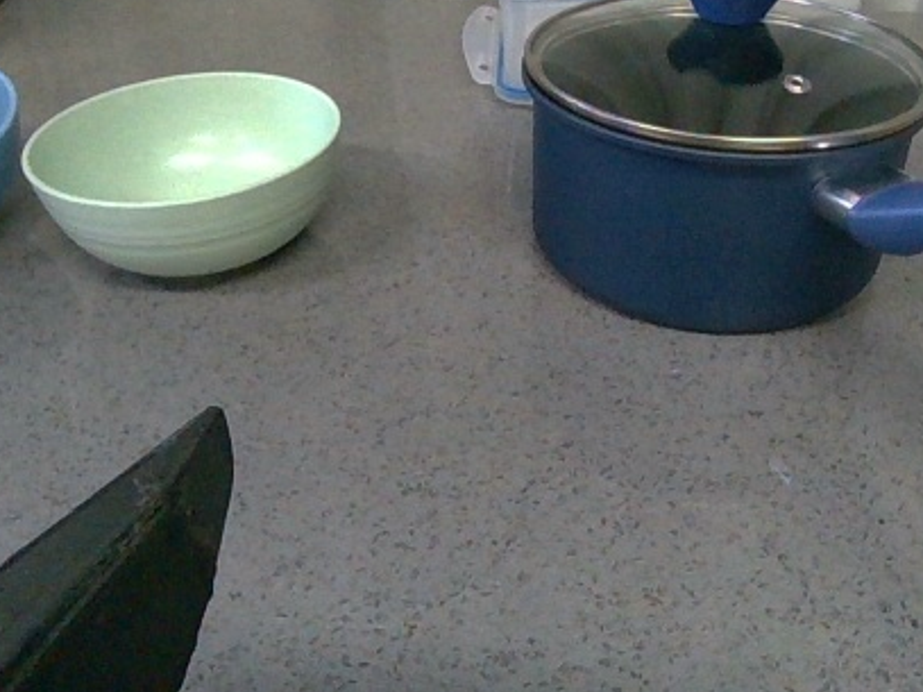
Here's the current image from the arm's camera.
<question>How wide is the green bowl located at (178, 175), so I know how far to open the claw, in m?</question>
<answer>0.120</answer>
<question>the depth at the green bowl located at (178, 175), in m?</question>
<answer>0.439</answer>
